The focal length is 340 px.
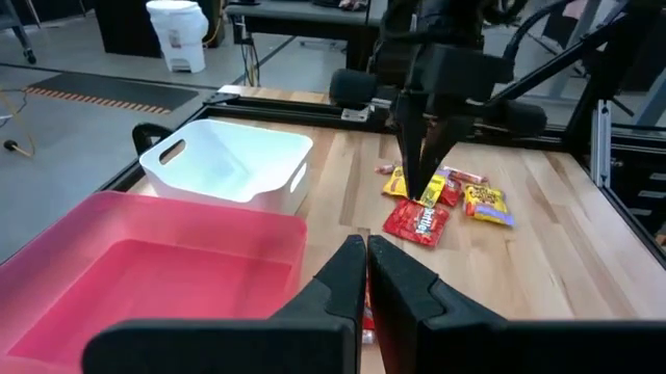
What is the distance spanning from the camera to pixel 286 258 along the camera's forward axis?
393mm

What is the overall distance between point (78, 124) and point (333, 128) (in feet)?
8.888

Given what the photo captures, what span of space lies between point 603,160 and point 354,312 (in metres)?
0.680

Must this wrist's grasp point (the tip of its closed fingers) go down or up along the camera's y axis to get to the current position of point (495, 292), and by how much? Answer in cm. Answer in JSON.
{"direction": "down", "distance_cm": 9.5}

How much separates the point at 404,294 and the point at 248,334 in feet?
0.131

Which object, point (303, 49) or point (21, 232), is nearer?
point (21, 232)

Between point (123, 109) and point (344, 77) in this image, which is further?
point (123, 109)

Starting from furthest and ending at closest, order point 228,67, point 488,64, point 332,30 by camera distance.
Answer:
point 228,67 > point 332,30 > point 488,64

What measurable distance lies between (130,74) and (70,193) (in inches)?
79.66

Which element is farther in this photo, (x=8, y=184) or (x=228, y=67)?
(x=228, y=67)

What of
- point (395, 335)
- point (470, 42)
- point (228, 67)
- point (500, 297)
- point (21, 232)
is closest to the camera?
point (395, 335)

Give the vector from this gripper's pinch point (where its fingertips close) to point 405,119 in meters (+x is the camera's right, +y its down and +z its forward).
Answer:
(0.049, -0.079, 0.177)

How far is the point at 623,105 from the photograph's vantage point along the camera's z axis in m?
2.858

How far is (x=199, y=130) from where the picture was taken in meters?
0.508

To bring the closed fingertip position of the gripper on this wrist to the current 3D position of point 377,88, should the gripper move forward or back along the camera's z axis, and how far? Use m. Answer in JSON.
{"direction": "forward", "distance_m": 0.178}

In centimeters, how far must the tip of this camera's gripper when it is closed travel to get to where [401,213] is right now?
37.1

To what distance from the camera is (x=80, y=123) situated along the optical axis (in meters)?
2.546

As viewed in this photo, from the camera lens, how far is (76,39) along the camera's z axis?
4.221 metres

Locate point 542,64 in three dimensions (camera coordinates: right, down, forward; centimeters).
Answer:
(34.9, -21.2, 56.4)

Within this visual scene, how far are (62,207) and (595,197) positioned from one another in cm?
223.4

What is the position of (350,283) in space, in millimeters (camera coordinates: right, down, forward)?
(3, 20, 72)

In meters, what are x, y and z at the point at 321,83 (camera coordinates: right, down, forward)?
(-0.142, -1.011, 3.189)

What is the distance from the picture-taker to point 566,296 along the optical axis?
373 mm

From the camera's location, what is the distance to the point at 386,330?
0.081 meters

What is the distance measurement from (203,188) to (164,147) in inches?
3.11

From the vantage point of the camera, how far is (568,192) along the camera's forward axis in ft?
1.751

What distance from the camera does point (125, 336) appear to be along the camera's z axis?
0.035 meters
